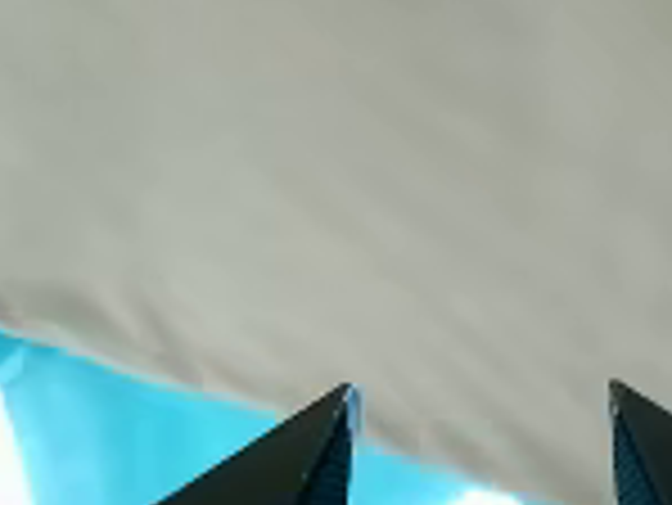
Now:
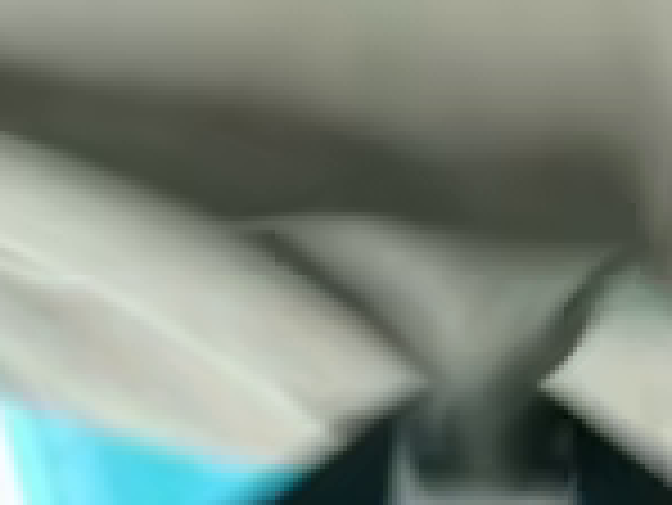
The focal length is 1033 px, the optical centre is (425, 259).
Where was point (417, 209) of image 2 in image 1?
out of view
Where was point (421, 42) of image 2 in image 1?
out of view
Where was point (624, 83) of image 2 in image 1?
out of view
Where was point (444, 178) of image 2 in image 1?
out of view
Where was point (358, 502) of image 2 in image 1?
on the gripper
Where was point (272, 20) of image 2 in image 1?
out of view
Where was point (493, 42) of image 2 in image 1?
out of view
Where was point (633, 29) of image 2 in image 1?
out of view
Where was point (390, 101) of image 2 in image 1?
out of view
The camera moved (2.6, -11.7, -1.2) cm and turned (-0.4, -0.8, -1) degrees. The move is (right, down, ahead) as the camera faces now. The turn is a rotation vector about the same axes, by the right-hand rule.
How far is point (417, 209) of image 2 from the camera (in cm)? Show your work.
In image 1: out of view, so can't triangulate
Depth ≈ 23.9 cm
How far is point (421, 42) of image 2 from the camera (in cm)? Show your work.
In image 1: out of view, so can't triangulate
Depth ≈ 22.9 cm
